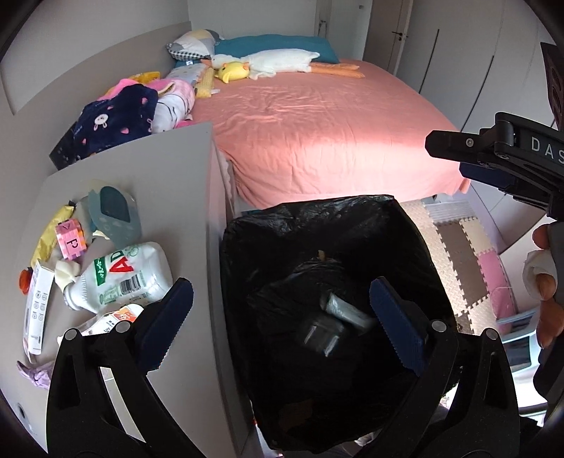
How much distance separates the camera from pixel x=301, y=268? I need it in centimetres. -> I'd estimate 49.3 cm.
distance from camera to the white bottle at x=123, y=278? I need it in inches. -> Around 6.3 in.
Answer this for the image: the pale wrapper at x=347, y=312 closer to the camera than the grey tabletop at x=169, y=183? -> no
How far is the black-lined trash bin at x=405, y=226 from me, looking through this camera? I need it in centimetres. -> Roughly 33.7 cm from the viewpoint.
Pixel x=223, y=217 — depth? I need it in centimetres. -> It's about 39.4 cm away.
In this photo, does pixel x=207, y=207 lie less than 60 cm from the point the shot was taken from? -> yes
